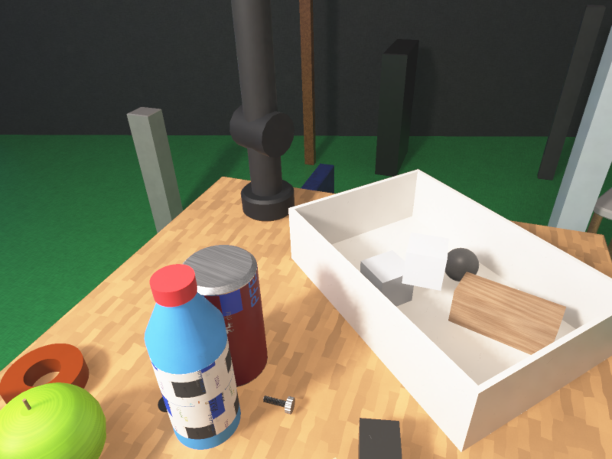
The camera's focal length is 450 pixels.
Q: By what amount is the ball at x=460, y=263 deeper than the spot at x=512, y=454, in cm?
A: 14.7 cm
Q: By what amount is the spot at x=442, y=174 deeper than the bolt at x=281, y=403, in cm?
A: 224.3 cm
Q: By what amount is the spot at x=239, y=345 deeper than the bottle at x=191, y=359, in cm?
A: 7.7 cm
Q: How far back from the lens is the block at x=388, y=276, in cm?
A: 47.4 cm
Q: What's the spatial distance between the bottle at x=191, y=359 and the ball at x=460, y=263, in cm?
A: 32.4 cm
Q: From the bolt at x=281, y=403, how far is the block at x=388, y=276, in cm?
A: 17.0 cm
